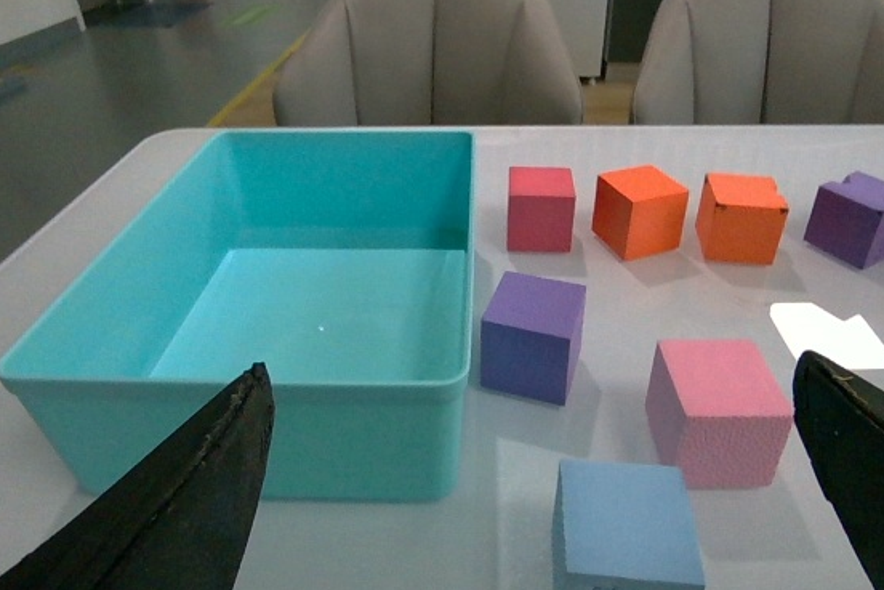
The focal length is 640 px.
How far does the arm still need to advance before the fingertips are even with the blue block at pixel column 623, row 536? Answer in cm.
9.6
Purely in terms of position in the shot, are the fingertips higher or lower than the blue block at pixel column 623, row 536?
higher
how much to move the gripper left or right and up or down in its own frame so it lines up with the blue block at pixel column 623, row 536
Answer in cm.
right 6.4; down 18.9
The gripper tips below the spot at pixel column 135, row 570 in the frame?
no
